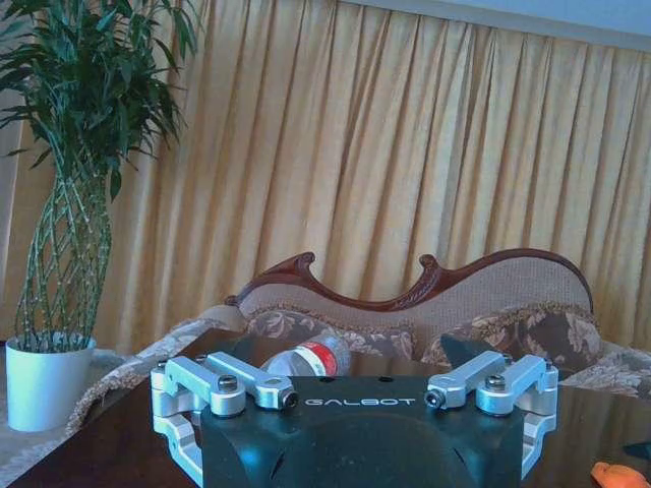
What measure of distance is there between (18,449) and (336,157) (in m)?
1.966

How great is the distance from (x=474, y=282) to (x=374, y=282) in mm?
689

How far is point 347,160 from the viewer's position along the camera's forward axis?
2367 mm

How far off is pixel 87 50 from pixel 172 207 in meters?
0.958

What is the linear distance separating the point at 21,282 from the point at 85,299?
822 mm

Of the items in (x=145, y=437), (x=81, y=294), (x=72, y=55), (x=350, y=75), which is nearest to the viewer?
(x=145, y=437)

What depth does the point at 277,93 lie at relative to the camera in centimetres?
235.0

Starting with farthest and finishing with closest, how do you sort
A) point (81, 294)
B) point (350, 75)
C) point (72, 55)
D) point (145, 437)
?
point (350, 75) → point (81, 294) → point (72, 55) → point (145, 437)

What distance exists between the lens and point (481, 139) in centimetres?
238.5

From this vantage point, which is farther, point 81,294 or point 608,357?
point 81,294

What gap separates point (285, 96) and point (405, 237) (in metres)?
1.091

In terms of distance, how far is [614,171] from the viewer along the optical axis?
240.4cm

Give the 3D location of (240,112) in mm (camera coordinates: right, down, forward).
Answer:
(-508, -804, 2349)

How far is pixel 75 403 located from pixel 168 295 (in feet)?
2.409

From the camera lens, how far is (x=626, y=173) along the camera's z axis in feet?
7.951

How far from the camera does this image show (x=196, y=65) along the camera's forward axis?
2334 mm

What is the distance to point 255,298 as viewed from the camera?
5.913ft

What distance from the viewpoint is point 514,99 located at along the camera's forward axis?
238.1cm

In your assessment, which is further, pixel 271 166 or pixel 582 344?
pixel 271 166

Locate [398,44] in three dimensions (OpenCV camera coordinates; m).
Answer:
(0.418, -1.209, 2.352)

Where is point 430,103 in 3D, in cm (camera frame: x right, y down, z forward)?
(60.9, -85.9, 235.3)

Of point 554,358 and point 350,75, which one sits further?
point 350,75

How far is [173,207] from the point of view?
2.343m
